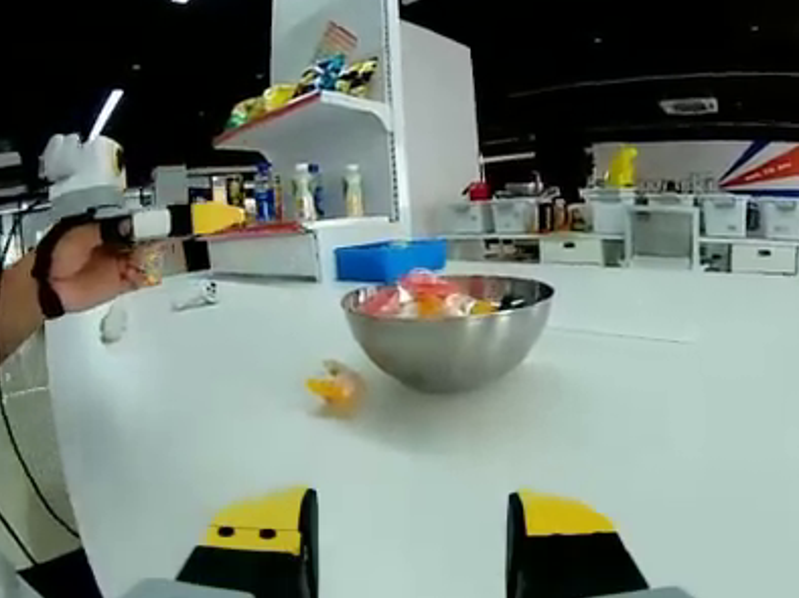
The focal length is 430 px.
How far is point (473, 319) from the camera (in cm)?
31.0
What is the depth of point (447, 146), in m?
3.431
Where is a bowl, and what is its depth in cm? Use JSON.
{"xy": [449, 355], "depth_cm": 32.5}
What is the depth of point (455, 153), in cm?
352.3
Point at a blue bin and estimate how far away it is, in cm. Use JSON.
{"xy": [382, 260], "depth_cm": 105.9}
